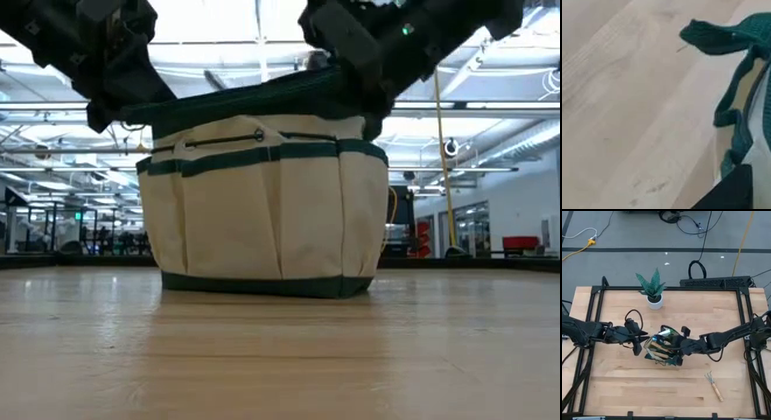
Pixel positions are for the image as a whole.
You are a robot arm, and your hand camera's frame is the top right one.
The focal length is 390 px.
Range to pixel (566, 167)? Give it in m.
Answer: The distance from the camera to pixel (566, 167) is 0.283 m.
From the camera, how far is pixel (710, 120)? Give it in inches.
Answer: Along the camera's viewing axis, pixel (710, 120) is 12.0 in out.
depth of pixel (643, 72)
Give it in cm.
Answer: From the viewpoint of this photo, pixel (643, 72) is 33.7 cm away.
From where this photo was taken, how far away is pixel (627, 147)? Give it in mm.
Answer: Pixel (627, 147) lies at roughly 293 mm from the camera.
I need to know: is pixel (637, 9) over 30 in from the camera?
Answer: no
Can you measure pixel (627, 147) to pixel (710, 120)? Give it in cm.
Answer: The 3D distance between pixel (627, 147) and pixel (710, 120) comes to 6.6 cm.
